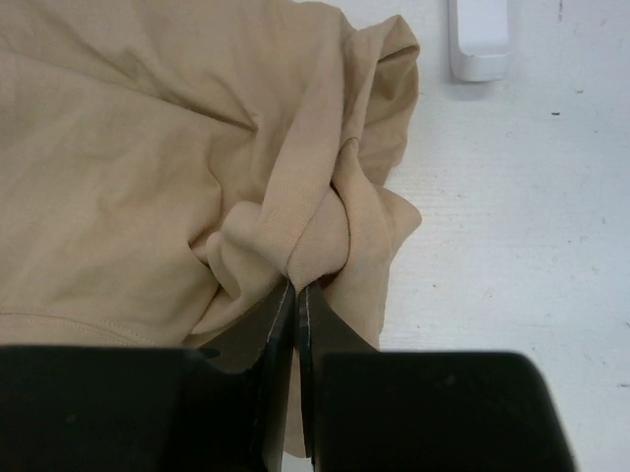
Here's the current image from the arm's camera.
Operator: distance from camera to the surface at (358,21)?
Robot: 24.7 centimeters
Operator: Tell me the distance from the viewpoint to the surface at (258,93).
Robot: 20.0 centimeters
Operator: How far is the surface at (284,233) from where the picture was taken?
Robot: 13.6 centimeters
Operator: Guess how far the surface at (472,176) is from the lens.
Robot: 24.3 centimeters
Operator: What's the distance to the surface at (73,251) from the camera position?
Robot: 19.2 centimeters
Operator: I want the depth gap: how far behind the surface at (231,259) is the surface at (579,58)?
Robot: 8.7 centimeters
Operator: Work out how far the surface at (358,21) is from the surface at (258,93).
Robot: 10.0 centimeters
